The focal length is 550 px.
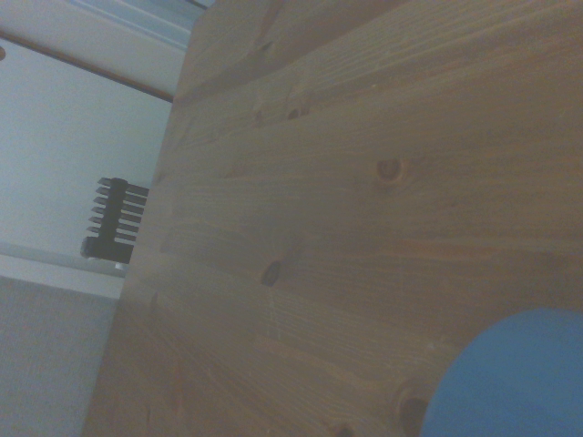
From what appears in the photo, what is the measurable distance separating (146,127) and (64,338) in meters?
1.868

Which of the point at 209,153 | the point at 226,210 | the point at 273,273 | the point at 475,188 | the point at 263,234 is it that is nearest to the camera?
the point at 475,188

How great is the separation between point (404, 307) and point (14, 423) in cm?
71.8

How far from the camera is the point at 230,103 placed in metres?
0.622

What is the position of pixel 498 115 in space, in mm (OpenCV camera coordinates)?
(98, -52, 260)

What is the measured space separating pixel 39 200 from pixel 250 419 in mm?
2240

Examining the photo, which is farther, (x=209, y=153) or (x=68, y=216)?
(x=68, y=216)

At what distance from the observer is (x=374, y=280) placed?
1.011ft

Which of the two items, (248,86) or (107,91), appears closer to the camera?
(248,86)

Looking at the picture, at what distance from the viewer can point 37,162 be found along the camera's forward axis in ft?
7.823

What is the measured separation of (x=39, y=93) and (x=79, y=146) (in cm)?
28.5

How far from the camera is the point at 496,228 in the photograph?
0.798 feet

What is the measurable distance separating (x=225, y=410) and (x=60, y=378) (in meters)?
0.490

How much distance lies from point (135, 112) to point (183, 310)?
214.9 centimetres

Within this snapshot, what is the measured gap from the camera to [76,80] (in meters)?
2.480

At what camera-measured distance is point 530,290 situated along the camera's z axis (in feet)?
0.723

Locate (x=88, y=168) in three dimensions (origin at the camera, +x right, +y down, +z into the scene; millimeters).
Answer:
(-881, -249, 2440)

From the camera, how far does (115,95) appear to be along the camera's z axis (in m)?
2.528

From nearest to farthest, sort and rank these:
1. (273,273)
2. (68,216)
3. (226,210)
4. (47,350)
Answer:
(273,273) < (226,210) < (47,350) < (68,216)

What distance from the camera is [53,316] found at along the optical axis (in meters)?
0.828

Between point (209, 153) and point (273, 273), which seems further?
point (209, 153)

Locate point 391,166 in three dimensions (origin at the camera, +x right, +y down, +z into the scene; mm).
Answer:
(60, -35, 323)

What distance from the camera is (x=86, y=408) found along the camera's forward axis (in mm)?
820
